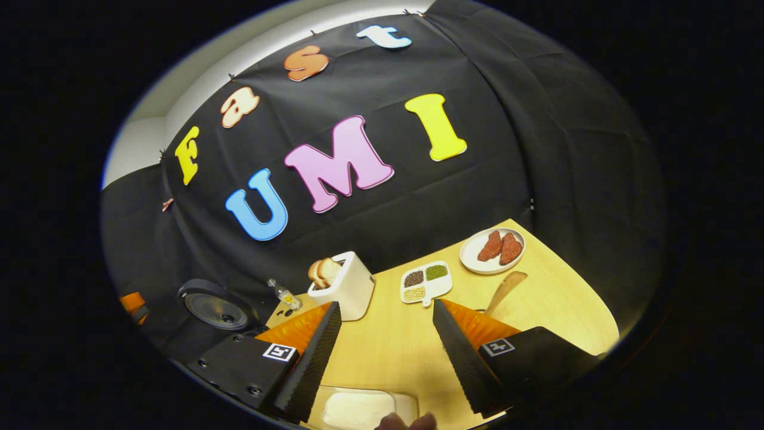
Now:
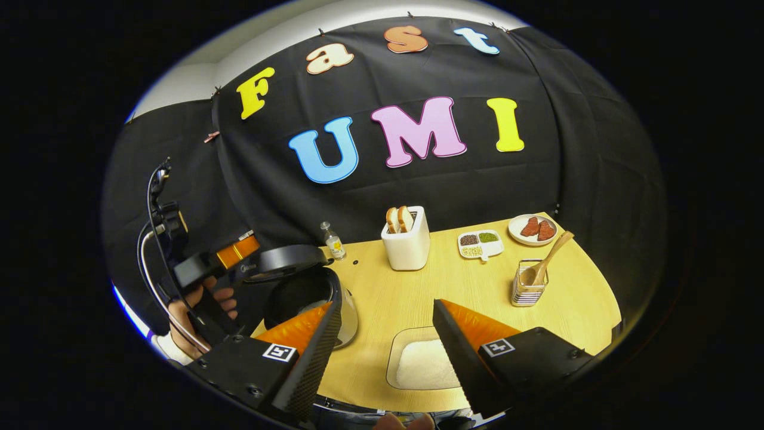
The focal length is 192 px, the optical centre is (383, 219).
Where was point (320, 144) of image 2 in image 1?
[250, 203]
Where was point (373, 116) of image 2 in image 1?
[287, 161]
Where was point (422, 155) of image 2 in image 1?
[347, 192]
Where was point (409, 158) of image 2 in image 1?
[334, 199]
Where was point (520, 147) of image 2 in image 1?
[462, 148]
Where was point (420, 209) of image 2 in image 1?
[350, 255]
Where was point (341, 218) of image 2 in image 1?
[292, 270]
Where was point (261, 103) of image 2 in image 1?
[195, 166]
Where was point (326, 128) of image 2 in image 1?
[250, 184]
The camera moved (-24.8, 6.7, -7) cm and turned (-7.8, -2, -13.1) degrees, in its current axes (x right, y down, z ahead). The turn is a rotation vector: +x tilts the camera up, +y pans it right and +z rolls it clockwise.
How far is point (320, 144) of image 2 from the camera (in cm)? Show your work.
Same point in image 1: (250, 203)
Lens distortion: too large to triangulate
Estimated depth: about 78.7 cm
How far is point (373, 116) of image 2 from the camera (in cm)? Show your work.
Same point in image 1: (287, 161)
Lens distortion: too large to triangulate
Estimated depth: about 71.2 cm
